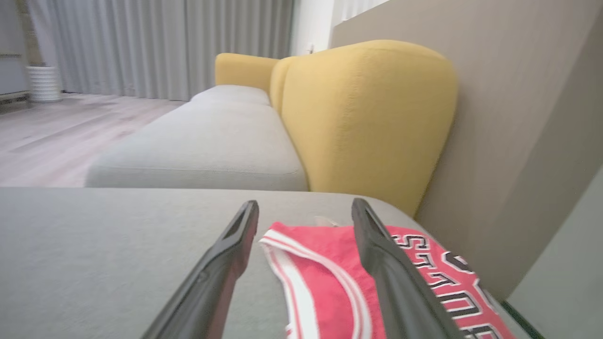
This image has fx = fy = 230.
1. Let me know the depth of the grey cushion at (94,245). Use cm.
24.8 cm
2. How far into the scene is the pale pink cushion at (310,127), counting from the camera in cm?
not found
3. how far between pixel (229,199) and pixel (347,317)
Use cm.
27.1 cm
